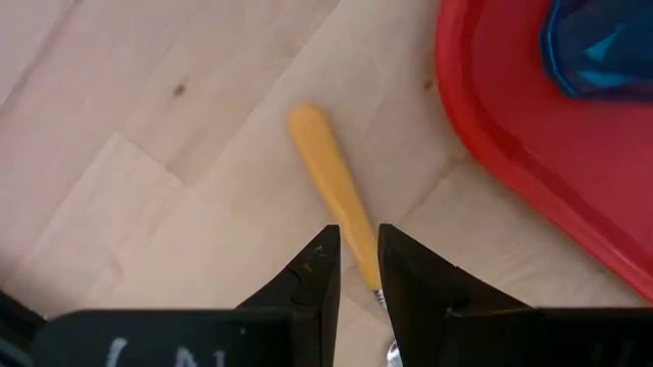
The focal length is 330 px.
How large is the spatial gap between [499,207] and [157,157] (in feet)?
0.56

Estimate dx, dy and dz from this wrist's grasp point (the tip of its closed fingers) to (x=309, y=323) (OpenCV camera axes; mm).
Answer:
(-13, 3, -57)

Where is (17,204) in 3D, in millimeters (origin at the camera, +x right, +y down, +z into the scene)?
(-156, 9, 163)

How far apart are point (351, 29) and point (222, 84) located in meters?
0.07

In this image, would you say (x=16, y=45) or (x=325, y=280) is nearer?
(x=325, y=280)

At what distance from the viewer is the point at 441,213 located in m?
0.17

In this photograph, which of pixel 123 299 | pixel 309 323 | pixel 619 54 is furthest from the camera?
pixel 123 299

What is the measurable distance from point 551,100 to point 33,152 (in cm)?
25.2

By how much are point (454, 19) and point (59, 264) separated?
8.77 inches

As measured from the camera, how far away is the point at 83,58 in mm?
151

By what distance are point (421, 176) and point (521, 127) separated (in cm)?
5.4

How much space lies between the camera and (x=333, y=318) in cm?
8.3

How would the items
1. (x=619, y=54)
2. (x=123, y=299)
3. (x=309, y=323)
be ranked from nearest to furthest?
(x=309, y=323), (x=619, y=54), (x=123, y=299)

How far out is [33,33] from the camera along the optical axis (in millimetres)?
149

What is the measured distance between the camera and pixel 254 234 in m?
0.17

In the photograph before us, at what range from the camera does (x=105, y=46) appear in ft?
0.49

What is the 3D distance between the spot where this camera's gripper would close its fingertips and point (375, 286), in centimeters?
7.1

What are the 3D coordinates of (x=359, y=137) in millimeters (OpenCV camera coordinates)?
(15, -24, 160)

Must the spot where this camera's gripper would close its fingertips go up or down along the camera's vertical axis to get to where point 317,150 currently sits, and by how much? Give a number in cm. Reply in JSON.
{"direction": "up", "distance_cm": 3.6}

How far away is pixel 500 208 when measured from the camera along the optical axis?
0.17 metres

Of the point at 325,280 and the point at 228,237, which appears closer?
the point at 325,280

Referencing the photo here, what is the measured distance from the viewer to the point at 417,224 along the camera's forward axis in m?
0.17

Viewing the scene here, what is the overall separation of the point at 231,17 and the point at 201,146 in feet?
0.20

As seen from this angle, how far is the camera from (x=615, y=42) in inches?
5.69

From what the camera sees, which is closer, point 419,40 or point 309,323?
point 309,323

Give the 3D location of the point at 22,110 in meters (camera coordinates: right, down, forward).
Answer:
(-0.145, -0.036, 0.155)

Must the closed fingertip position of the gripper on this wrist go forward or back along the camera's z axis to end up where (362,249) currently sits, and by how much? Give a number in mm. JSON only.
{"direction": "forward", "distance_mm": 57}
